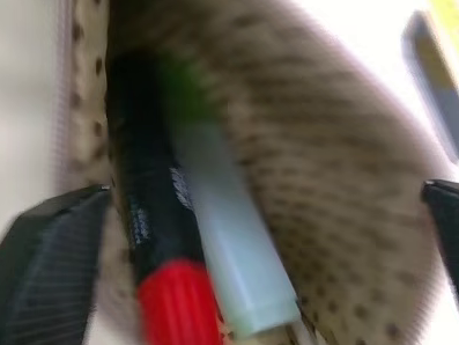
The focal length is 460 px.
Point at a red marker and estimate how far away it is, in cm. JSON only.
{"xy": [175, 288], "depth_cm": 10.7}
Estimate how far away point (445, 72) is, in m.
0.448
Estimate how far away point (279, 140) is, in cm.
15.4
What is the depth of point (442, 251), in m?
0.095
